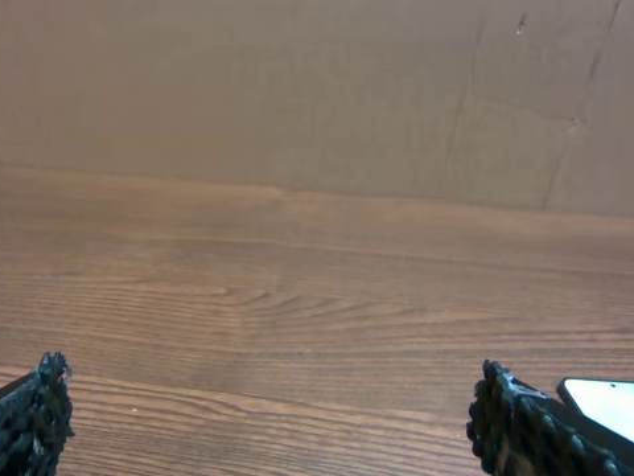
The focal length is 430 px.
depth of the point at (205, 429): 27 centimetres
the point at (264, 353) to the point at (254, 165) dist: 35 centimetres
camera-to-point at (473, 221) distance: 58 centimetres
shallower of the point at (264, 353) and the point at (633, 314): the point at (264, 353)
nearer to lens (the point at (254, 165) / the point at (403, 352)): the point at (403, 352)
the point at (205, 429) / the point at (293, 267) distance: 20 centimetres
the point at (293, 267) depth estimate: 45 centimetres
